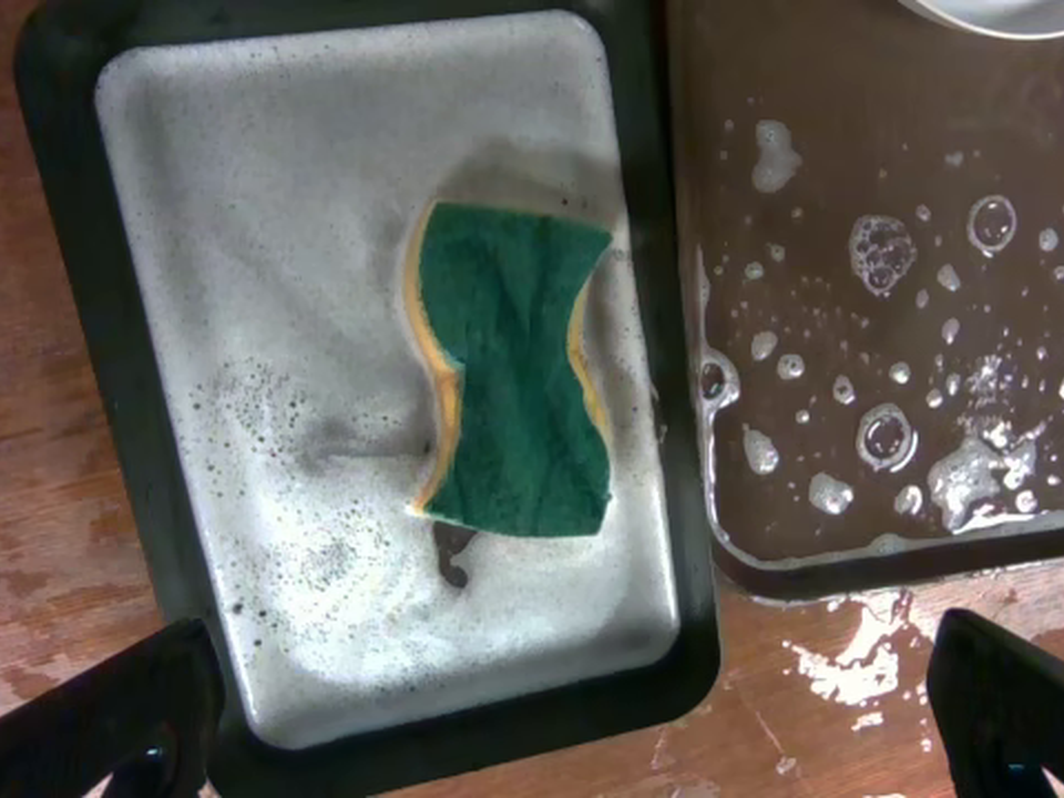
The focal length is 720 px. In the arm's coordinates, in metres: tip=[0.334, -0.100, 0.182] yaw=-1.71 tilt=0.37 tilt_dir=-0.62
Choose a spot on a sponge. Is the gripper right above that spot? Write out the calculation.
Sponge: pixel (513, 364)
Going straight down, the gripper lands at: (495, 430)
Gap right in the image ≈ 0.007 m
Gap up in the image ≈ 0.025 m
Image right, in the arm's axes = (cos(yaw), sin(yaw)) = (cos(-1.71), sin(-1.71)) = (-0.139, -0.990)
Image up, in the arm's axes = (-sin(yaw), cos(yaw)) = (0.990, -0.139)
Move = gap right · image right + gap up · image up = 0.007 · (-0.139, -0.990) + 0.025 · (0.990, -0.139) = (0.024, -0.010) m
Goal = tip + move = (0.334, -0.100) + (0.024, -0.010) = (0.358, -0.110) m
Length of the move = √(0.024² + (-0.010)²) = 0.026 m
Lined up (within 0.02 m)? 0.026 ≥ 0.02, so no
